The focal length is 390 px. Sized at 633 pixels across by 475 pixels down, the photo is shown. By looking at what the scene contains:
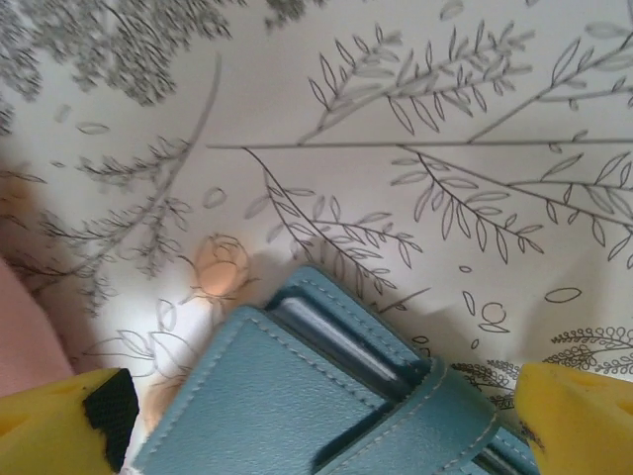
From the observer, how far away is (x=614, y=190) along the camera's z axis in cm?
8.6

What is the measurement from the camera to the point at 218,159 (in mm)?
101

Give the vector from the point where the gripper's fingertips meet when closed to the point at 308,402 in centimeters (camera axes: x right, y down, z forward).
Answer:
(-0.4, 0.7, 0.6)

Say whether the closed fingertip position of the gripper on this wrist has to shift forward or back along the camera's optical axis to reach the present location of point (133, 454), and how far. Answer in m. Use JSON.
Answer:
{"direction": "forward", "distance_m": 0.040}

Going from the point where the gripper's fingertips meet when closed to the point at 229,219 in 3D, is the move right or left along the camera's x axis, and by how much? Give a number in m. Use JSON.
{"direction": "left", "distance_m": 0.025}

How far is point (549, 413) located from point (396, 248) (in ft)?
0.159

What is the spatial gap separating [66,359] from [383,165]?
4.28 inches

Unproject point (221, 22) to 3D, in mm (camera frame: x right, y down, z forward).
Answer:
(-24, -52, 92)

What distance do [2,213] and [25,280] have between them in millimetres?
22

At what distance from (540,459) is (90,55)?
14.7cm

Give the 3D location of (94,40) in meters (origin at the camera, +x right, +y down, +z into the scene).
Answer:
(-0.058, -0.051, 0.099)

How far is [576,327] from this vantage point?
0.311 ft

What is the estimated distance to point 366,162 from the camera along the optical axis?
0.094 m

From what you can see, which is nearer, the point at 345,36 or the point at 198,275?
the point at 345,36

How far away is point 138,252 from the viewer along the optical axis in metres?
0.112

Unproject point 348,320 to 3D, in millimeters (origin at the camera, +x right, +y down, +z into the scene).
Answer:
(7, 21, 99)

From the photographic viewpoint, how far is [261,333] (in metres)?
0.097

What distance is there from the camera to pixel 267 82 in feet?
0.307

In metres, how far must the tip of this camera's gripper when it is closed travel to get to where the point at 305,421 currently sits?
0.015

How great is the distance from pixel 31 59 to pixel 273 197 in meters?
0.076

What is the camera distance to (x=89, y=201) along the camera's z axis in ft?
0.364

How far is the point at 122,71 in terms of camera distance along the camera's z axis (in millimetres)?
99

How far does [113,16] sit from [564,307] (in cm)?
13.4

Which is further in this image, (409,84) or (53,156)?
(53,156)
